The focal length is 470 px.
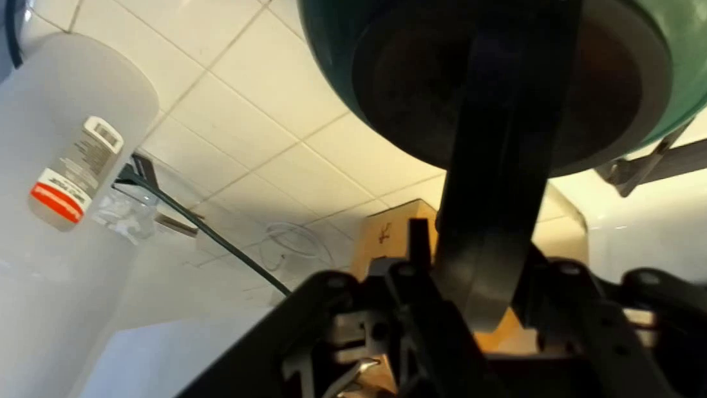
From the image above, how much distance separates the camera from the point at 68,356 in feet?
2.628

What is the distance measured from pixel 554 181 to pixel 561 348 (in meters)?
0.371

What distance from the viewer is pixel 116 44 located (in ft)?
1.525

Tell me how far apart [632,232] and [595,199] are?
0.046 metres

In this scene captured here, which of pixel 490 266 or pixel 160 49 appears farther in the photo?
pixel 160 49

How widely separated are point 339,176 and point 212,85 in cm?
16.7

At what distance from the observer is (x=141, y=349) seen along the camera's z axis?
0.565 metres

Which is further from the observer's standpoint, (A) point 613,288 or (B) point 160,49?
(B) point 160,49

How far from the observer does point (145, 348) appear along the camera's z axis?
558 mm

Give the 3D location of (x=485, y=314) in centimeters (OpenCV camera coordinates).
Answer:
(3.8, 3.3, 13.4)

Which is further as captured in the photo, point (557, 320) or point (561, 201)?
point (561, 201)

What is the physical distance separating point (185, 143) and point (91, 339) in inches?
17.97

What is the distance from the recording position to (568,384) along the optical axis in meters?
0.087

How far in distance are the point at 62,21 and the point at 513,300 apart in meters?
0.492

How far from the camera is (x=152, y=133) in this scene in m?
0.587

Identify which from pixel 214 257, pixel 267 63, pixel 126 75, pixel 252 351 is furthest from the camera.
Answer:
pixel 214 257

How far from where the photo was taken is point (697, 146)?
36.3cm

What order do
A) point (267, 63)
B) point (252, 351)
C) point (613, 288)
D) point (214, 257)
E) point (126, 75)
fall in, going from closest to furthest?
point (252, 351), point (613, 288), point (267, 63), point (126, 75), point (214, 257)

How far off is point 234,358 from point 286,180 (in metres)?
0.501

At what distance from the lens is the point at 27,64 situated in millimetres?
457

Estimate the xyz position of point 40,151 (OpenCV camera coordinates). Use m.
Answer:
(-0.258, -0.040, 0.406)

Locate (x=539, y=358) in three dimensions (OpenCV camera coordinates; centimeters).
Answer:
(3.8, 3.3, 9.5)

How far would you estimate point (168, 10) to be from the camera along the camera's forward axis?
1.341 ft
